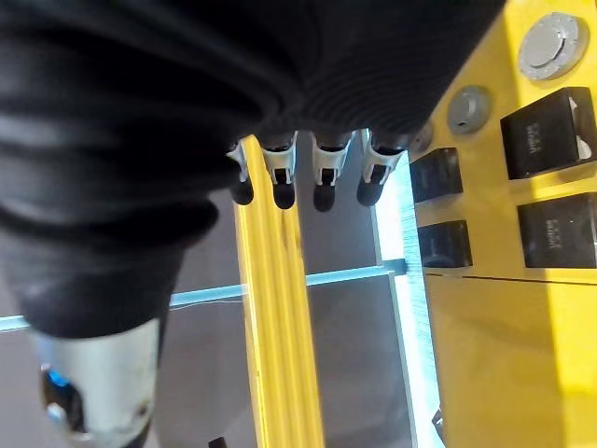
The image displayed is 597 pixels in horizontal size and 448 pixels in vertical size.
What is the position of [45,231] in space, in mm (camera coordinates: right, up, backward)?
(-51, 2, -63)

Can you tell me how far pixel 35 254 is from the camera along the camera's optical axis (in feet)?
0.215

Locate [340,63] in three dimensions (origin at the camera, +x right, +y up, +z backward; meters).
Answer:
(0.013, 0.041, -0.069)

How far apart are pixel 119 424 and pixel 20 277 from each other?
0.059 metres

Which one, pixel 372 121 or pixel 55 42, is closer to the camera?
pixel 55 42

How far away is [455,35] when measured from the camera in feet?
0.217

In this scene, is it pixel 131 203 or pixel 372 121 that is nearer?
pixel 131 203

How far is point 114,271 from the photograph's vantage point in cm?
6.9

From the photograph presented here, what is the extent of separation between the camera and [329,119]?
3.43 inches

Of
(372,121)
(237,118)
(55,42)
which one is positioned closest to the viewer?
(55,42)

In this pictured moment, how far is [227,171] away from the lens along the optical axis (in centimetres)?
7.4

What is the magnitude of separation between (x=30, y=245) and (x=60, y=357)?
0.033 metres

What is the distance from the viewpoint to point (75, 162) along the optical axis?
56 mm

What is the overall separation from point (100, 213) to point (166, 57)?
3.4 centimetres

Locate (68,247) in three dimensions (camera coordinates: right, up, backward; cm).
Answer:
(-4.7, -0.2, -6.4)

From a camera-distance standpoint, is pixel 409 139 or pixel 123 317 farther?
pixel 409 139

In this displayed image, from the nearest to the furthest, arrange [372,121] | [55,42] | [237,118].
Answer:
1. [55,42]
2. [237,118]
3. [372,121]

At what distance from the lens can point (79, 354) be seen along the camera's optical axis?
0.079m

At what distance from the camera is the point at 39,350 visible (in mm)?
82

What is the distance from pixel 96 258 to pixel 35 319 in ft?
0.098

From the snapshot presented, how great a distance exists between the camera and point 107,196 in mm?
61

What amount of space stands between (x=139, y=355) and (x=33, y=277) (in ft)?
0.114

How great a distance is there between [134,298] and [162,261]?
0.014 meters
